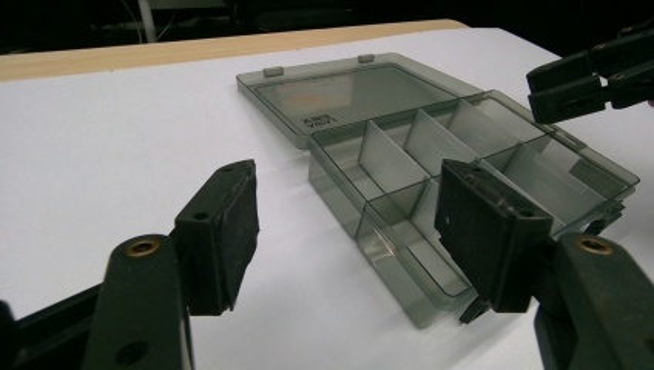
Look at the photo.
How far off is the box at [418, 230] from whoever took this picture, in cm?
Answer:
Roughly 22.5 cm.
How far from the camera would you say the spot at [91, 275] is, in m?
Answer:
Roughly 0.174 m.
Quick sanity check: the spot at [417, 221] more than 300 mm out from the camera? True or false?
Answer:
False.
